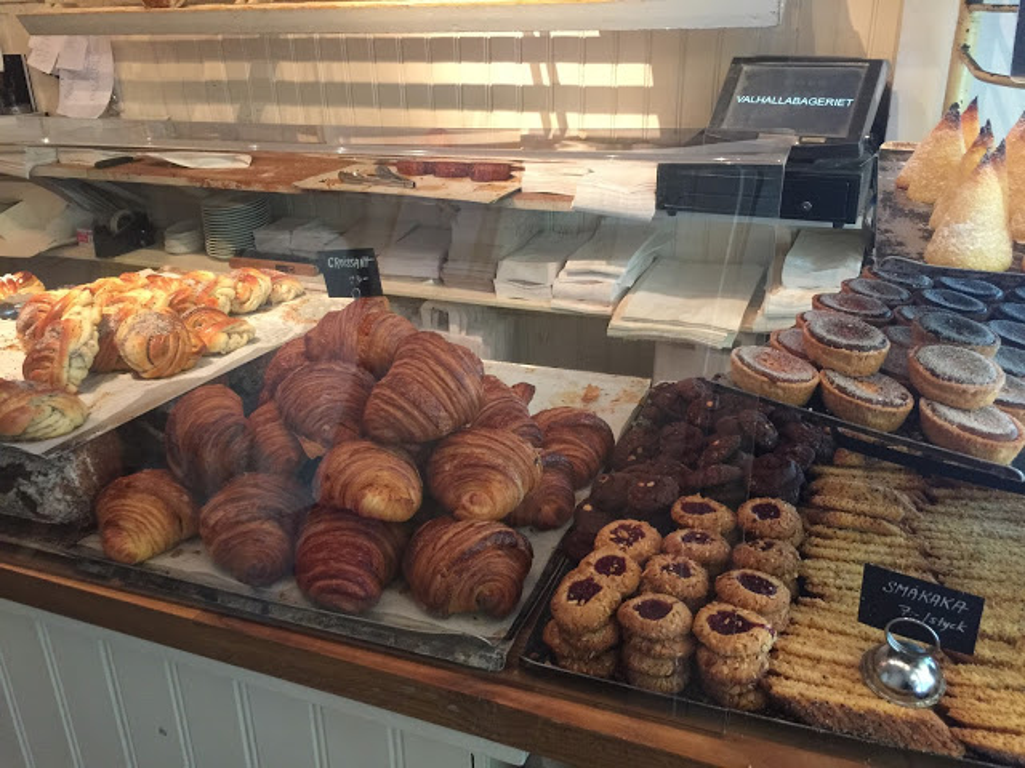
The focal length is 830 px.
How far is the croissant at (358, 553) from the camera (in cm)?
95.0
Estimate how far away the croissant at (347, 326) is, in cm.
112.1
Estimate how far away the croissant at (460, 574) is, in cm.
92.8
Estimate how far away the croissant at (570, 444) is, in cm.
118.6
